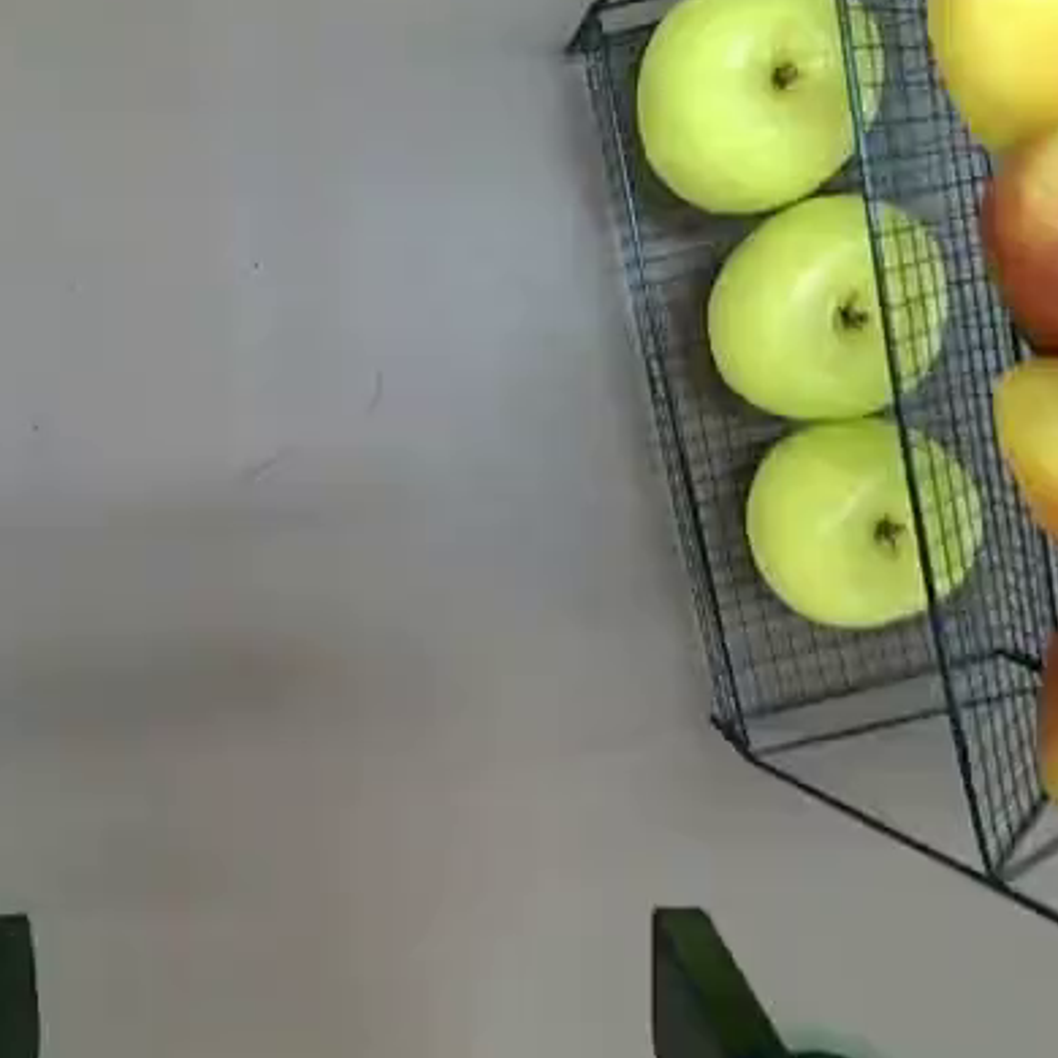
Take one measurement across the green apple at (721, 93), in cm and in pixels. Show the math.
Physical size ~ 9.2 cm
Edge pixels: (638, 104), (846, 79)
Size in the image = sqrt((846 - 638)**2 + (104 - 79)**2) = 209 px
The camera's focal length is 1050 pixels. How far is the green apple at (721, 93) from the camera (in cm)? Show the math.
Distance = focal length * physical size / size in the image = 1050 * 9.2 / 209 = 46.2 cm
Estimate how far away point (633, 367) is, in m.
0.59
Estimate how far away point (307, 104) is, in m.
0.56
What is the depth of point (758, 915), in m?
0.65
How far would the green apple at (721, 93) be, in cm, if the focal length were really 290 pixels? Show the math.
Distance = focal length * physical size / size in the image = 290 * 9.2 / 209 = 12.8 cm
